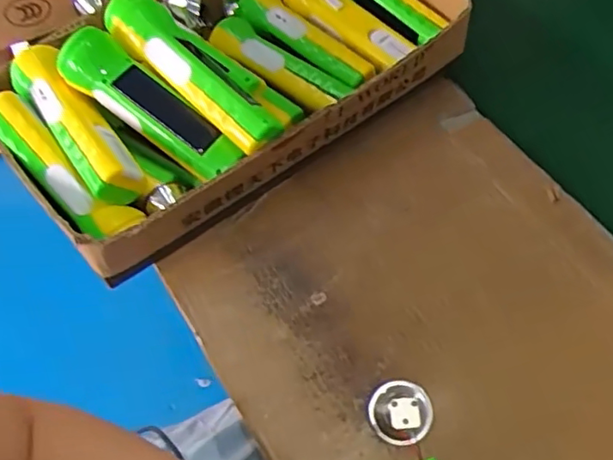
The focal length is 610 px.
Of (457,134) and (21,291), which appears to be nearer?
(457,134)

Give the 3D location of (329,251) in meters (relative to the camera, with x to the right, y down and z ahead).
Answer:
(0.019, 0.018, 0.513)

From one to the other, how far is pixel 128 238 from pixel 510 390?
0.31 metres

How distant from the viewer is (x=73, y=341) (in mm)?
1685

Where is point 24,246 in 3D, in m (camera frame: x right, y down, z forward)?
(-0.739, 0.044, 1.587)

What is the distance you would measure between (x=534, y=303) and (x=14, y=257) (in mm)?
1471

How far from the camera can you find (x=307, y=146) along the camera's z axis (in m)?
0.53

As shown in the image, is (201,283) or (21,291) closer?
(201,283)

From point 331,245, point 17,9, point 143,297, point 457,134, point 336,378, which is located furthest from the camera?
point 143,297

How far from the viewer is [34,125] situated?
48.7 centimetres

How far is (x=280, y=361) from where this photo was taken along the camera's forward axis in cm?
46.5

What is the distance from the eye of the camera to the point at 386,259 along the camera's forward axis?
0.51 meters

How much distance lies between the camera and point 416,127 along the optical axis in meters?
0.58

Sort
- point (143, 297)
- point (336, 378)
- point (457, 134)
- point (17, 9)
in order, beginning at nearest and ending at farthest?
point (336, 378), point (457, 134), point (17, 9), point (143, 297)

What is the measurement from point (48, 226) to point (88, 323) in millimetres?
299

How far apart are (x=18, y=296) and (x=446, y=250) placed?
1.46m

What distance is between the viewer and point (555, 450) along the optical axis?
17.03 inches

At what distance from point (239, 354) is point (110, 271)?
4.78 inches

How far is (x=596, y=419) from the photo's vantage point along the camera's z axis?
17.27 inches

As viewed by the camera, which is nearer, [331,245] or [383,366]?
[383,366]

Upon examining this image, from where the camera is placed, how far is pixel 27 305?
1662 mm

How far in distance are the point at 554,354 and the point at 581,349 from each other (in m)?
0.02

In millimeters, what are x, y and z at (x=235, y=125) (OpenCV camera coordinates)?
(-56, -82, 478)
